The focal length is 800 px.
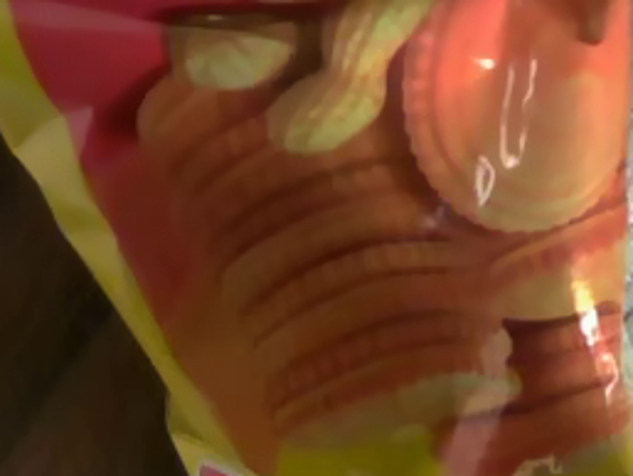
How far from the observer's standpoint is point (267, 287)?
0.202 ft

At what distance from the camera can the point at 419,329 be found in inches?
2.37

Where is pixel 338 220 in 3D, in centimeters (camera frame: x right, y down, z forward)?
(0.2, -0.1, 6.0)

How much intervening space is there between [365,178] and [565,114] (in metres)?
0.02

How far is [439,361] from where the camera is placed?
61 millimetres

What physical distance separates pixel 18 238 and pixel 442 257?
48 millimetres

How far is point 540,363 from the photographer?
2.42 inches

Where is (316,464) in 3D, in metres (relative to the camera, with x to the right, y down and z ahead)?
(0.000, 0.018, 0.064)

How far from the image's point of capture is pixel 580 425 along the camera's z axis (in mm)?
63

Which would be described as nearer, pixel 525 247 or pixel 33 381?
pixel 525 247

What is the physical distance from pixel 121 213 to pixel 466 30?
0.095ft

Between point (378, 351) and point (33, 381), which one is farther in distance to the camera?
point (33, 381)

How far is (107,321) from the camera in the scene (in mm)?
91

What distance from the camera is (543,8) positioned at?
0.186 ft

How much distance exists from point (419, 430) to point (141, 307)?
0.077ft

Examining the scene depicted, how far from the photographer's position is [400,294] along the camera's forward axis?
2.36 inches

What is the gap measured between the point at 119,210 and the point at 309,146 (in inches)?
0.60

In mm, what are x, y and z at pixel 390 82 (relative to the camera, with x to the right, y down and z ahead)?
(5, -11, 57)

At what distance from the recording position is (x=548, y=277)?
0.06 m
